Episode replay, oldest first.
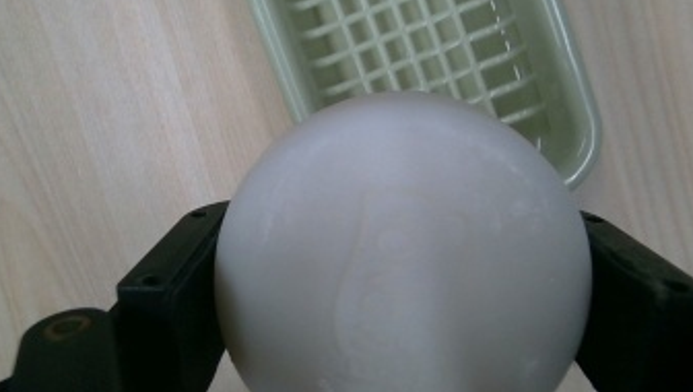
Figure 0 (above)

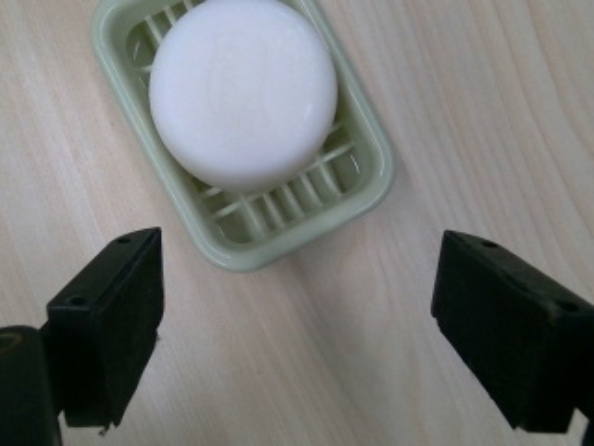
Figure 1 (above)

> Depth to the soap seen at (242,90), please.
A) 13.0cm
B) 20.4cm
A) 13.0cm
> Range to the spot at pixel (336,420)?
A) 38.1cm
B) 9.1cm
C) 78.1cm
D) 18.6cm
D) 18.6cm
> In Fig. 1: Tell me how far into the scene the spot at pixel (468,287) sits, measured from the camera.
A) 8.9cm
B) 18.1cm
A) 8.9cm
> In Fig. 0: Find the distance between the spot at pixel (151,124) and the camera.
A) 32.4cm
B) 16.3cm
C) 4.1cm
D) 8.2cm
B) 16.3cm
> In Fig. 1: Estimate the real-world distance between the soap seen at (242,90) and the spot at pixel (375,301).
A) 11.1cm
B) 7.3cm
A) 11.1cm
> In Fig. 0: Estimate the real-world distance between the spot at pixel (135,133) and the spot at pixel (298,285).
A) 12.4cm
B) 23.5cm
A) 12.4cm
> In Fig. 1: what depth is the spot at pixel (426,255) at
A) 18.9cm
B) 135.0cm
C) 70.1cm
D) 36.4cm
A) 18.9cm
